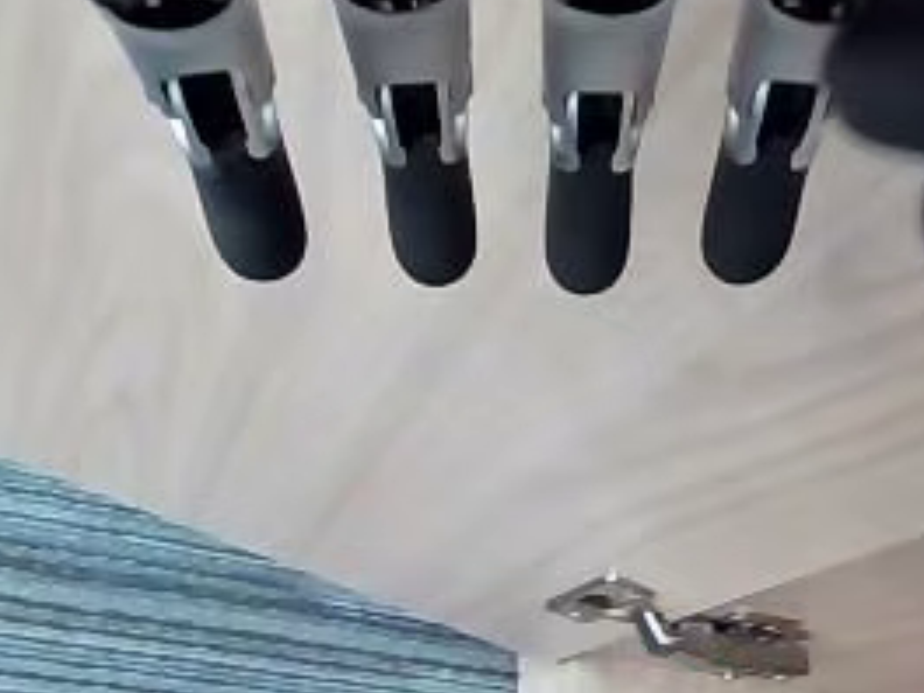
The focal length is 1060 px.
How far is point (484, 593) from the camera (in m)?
0.439
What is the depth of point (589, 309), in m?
0.235
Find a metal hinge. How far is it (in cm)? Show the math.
Location: (733, 645)
Endpoints: (553, 596), (807, 660)
Size in the image = sqrt((807 - 553)**2 + (660 - 596)**2) = 262 px
Physical size ~ 10.6 cm
Depth = focal length * physical size / size in the image = 1060 * 10.6 / 262 = 42.9 cm
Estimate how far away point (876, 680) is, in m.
0.491
